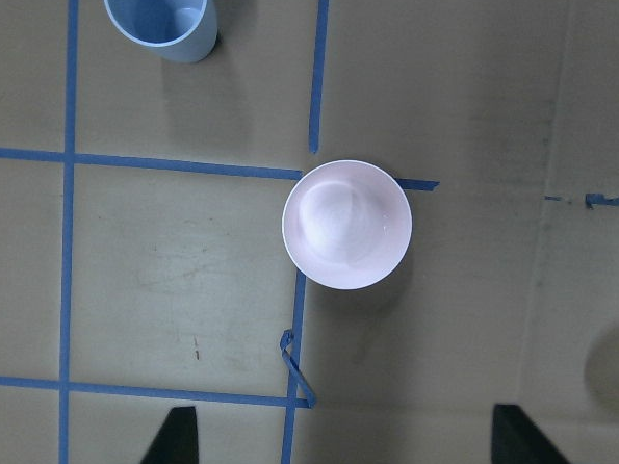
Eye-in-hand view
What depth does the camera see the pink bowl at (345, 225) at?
48.4 centimeters.
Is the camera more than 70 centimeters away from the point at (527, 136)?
No.
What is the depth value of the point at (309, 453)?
51.5 centimeters.
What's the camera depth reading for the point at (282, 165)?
47.9 centimeters.
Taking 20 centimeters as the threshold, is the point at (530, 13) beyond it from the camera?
Yes.
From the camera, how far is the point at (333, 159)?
47.8 centimeters.
